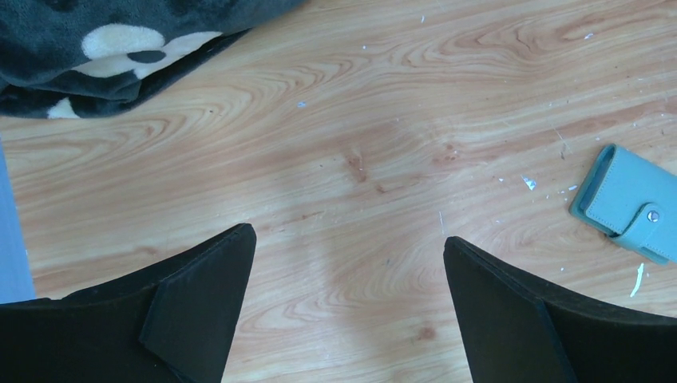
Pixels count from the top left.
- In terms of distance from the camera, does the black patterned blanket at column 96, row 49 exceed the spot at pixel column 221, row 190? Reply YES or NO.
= NO
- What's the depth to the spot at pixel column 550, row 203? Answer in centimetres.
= 32.7
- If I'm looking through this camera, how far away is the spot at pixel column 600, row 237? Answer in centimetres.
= 32.6
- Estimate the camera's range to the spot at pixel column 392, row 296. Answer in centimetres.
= 32.2
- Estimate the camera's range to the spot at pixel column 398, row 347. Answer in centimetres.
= 32.0
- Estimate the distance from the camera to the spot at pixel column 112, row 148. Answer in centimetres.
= 32.6
